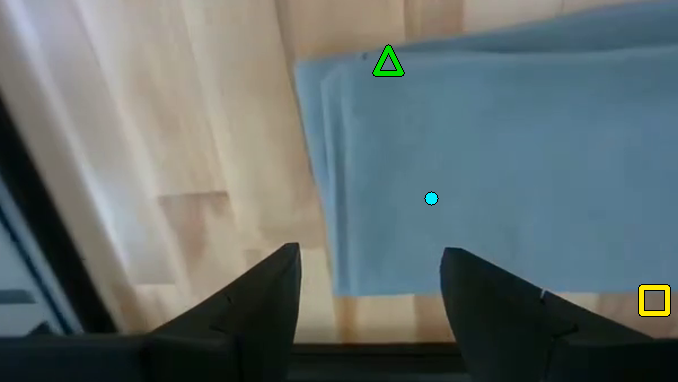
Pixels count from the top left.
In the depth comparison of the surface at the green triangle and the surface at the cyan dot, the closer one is the surface at the green triangle.
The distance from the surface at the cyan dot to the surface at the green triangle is 5.9cm.
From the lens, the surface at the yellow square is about 17.8cm away.
